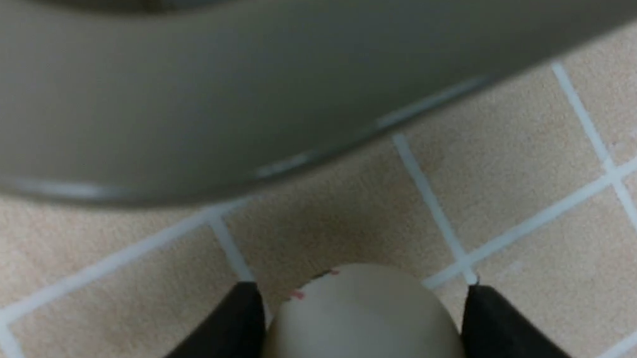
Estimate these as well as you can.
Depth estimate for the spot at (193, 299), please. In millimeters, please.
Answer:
128 mm.
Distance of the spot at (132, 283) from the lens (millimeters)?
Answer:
127 mm.
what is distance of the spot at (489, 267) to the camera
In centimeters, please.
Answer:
13.9 cm.
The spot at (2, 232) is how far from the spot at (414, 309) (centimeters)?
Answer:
8.7 cm.
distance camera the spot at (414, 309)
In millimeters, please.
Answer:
103 mm.
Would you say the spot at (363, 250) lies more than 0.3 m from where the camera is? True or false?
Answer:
False.
